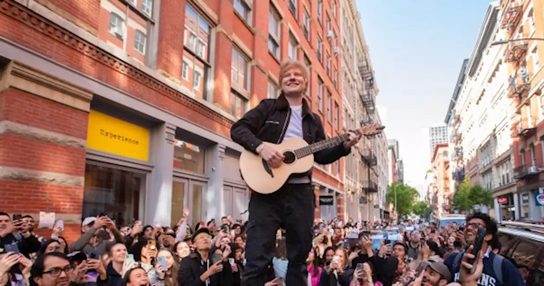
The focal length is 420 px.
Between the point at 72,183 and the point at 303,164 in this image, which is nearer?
the point at 303,164

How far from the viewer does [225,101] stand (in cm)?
1490

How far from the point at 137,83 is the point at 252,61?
8.27 meters

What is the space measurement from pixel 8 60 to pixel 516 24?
41.7 meters

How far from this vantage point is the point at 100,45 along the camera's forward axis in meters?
9.11

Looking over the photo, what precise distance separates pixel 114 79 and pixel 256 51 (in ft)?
30.9

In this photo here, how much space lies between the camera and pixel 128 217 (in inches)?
413

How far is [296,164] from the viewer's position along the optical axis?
3359mm

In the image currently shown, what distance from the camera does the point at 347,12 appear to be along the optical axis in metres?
44.5

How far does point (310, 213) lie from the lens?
134 inches

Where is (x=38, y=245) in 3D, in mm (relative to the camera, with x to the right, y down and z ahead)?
(-3371, 1478, 6027)

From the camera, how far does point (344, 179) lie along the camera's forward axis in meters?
38.5

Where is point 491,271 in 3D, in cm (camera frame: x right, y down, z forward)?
(229, 134, 434)

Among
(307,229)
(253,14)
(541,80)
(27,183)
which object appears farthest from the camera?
(541,80)

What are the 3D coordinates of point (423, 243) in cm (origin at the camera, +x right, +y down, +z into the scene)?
(410, 271, 1125)

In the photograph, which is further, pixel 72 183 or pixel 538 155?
pixel 538 155

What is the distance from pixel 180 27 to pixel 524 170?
116 ft

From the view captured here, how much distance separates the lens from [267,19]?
20.1m

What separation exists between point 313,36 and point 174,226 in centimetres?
2169

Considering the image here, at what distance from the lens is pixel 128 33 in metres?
10.6

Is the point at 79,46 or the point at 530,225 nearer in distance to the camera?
the point at 530,225

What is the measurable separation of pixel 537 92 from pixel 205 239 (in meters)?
35.5

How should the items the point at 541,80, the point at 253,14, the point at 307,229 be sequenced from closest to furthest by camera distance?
1. the point at 307,229
2. the point at 253,14
3. the point at 541,80
